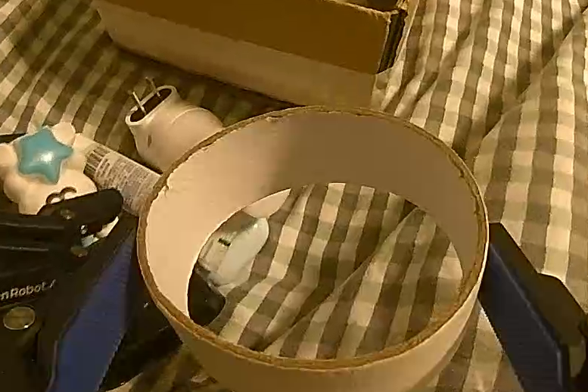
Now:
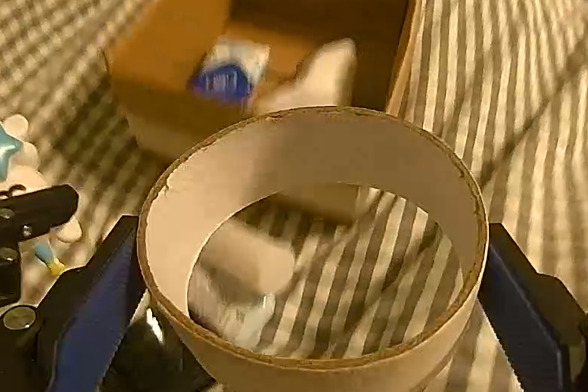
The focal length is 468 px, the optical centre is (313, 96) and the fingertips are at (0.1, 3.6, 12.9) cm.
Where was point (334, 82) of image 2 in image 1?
out of view
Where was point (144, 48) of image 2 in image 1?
out of view
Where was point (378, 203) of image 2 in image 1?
[396, 104]
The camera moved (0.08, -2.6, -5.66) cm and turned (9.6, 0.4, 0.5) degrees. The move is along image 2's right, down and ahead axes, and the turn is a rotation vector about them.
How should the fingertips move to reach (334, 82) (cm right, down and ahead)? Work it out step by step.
Same point in image 1: out of view, so can't triangulate
Estimated depth ≈ 34.5 cm
Right of the camera = (x - centre x) · depth / focal length = (334 - 313) · 34.5 / 468 = 1.5 cm
Down from the camera = (y - centre y) · depth / focal length = (82 - 96) · 34.5 / 468 = -1.0 cm
From the fingertips = (right, down, depth) - fingertips = (1.5, -1.0, 34.5) - (0.1, 3.6, 12.9) = (1.4, -4.6, 21.6) cm
Would the fingertips close on that exact spot? no
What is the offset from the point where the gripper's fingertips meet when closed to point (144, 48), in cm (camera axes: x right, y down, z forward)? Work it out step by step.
Same point in image 1: out of view, so can't triangulate
Estimated depth ≈ 32.3 cm
Right of the camera ≈ -12.2 cm
Down from the camera ≈ -3.5 cm
From the fingertips = (right, down, depth) - fingertips = (-12.2, -3.5, 32.3) - (0.1, 3.6, 12.9) = (-12.3, -7.1, 19.4) cm
Would the fingertips close on that exact spot? no
